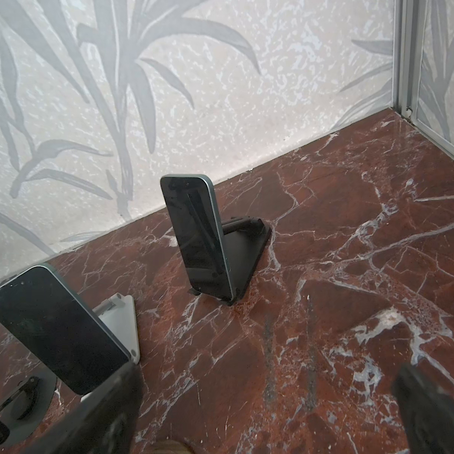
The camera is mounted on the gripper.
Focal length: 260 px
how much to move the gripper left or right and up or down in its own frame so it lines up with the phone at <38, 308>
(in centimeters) left: 23.6 cm, down: 10.3 cm
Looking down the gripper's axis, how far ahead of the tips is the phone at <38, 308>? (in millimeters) 147 mm
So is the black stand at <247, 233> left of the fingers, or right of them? left
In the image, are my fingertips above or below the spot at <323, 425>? above
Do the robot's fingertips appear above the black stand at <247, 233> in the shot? no
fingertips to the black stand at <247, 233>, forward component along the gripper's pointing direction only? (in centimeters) 28.0 cm
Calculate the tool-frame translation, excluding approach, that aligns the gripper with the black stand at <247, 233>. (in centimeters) left: 2.2 cm, down: 9.3 cm
